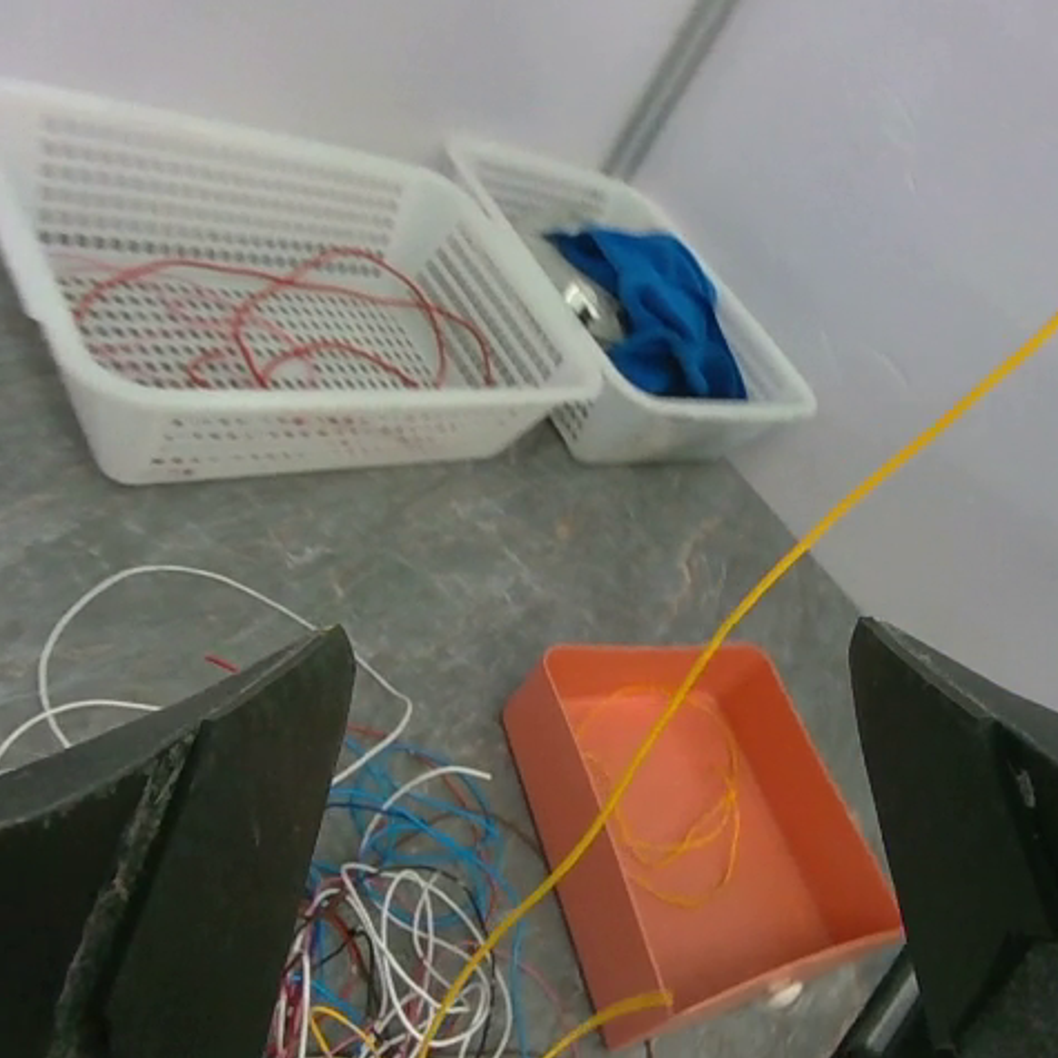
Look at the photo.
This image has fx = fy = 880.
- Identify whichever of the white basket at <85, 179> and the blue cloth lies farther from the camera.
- The blue cloth is the more distant one.
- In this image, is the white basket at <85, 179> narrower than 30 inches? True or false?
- true
